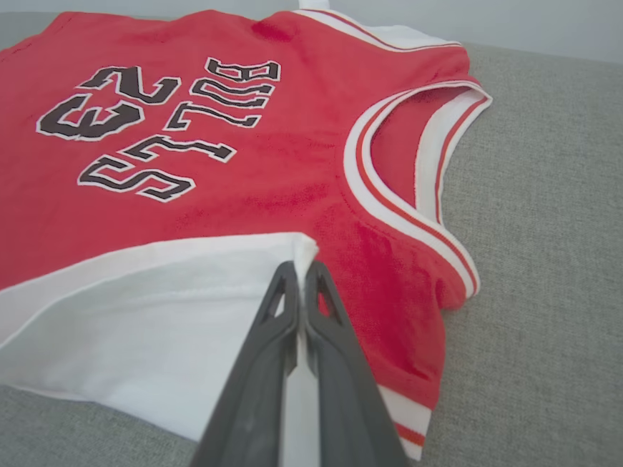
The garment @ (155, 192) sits 182 millimetres from the camera.
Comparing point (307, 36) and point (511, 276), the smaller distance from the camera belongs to point (511, 276).
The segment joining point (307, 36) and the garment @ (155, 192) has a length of 168 millimetres.
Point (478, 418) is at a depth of 123 millimetres.
